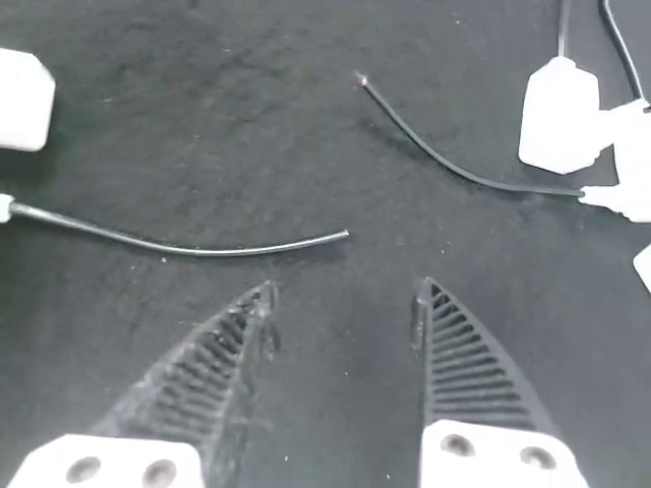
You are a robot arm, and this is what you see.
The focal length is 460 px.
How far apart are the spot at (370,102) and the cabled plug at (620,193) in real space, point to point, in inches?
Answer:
Just about 5.4 in.
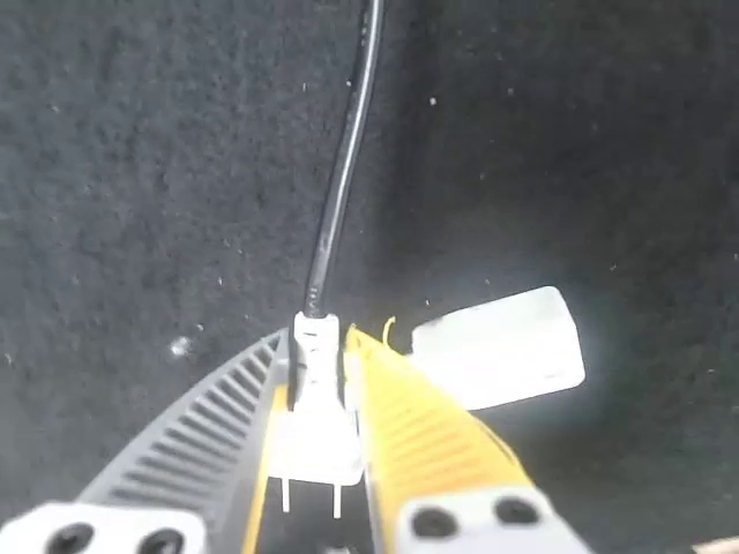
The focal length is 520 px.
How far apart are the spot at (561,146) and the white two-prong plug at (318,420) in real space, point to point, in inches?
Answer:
Just about 4.0 in.
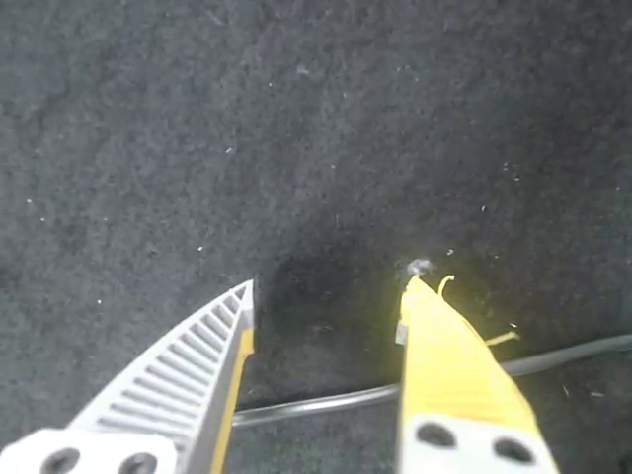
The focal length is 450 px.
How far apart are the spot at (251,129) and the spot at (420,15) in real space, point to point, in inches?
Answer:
Just about 2.2 in.
